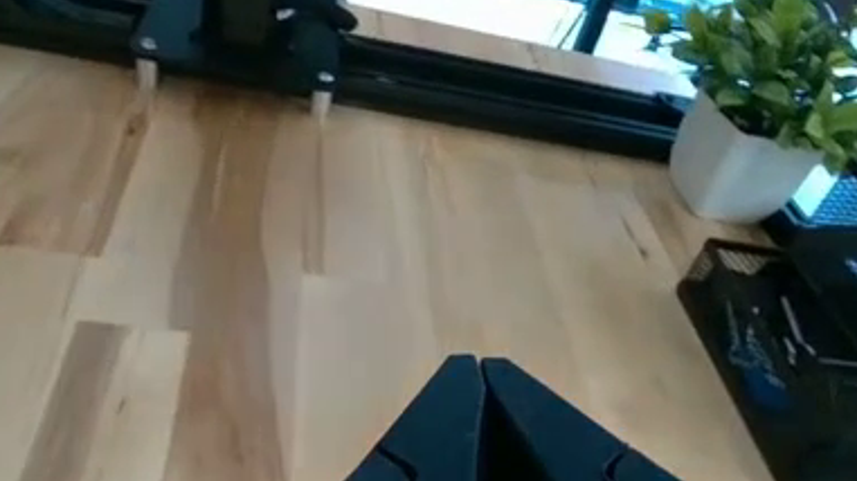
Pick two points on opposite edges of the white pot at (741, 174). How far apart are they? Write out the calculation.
True size ≈ 8.1 cm
Opposite edges: (675, 142), (788, 197)
Size in the image = sqrt((788 - 675)^2 + (197 - 142)^2) = 126 px
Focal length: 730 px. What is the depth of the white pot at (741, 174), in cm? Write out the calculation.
Depth = focal length * true size / size in the image = 730 * 8.1 / 126 = 46.9 cm
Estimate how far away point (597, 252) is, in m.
0.427
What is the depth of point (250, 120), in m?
0.442
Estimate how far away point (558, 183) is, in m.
0.479
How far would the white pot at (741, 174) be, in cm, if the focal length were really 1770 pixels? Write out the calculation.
Depth = focal length * true size / size in the image = 1770 * 8.1 / 126 = 113.8 cm
